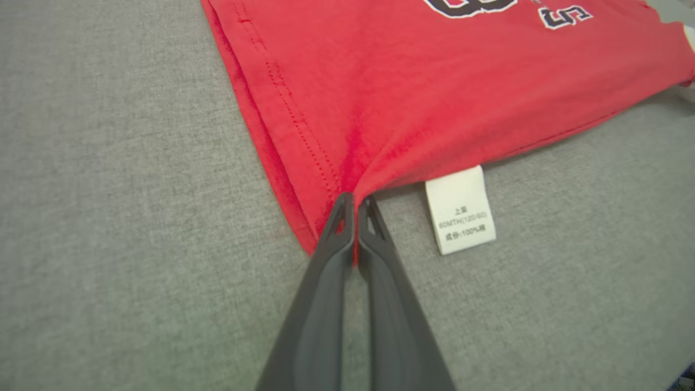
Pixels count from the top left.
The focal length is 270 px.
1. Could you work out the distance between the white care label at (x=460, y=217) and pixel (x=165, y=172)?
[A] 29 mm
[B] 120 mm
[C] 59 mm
B
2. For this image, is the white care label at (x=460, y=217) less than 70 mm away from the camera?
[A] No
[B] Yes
A
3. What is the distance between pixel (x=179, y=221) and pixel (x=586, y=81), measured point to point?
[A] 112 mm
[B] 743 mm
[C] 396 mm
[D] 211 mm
D
